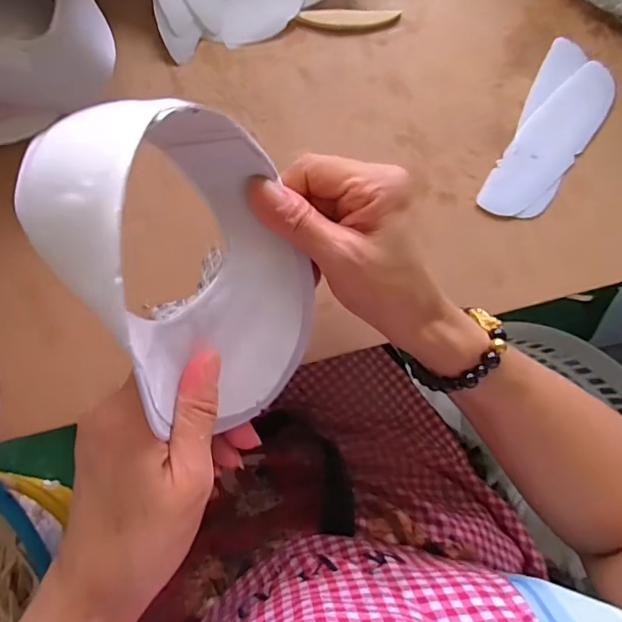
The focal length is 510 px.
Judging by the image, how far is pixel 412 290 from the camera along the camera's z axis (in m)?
0.253

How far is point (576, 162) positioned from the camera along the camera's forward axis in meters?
0.380

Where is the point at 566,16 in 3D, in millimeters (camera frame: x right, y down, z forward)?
(193, -227, 396)

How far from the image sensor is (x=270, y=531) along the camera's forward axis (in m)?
0.416

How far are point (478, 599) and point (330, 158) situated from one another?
0.693 feet

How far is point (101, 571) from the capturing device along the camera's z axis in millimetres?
206

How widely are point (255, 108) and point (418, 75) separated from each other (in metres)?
0.122

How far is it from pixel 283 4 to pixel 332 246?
9.22 inches

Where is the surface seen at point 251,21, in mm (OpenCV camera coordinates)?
(-45, -218, 358)

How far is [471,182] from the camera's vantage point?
36.7cm

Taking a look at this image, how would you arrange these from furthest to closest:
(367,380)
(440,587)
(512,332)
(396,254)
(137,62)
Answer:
(512,332) > (367,380) > (137,62) > (440,587) > (396,254)

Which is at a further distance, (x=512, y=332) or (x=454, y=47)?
(x=512, y=332)

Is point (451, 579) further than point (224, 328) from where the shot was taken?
Yes

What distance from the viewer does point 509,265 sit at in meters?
0.361

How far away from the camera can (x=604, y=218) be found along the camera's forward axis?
383 millimetres

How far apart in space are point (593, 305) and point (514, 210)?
980 millimetres

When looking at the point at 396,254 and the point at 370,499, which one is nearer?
the point at 396,254

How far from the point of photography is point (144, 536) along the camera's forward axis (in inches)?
8.17

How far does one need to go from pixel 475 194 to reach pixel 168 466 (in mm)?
269

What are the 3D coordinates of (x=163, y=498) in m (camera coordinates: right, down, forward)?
(-0.061, 0.074, 0.211)

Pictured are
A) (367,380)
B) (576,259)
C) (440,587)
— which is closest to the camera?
(440,587)

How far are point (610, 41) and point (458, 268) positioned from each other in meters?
0.221

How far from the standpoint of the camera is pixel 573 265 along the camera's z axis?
0.371 m
